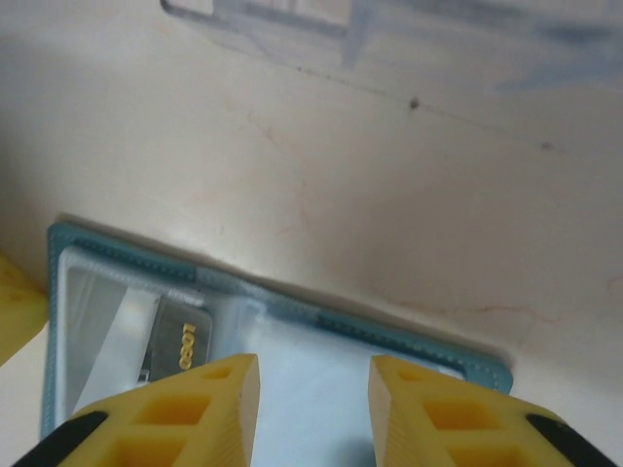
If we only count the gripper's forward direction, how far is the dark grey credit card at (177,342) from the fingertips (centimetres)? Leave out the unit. 2.6
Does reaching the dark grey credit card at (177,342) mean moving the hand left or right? left
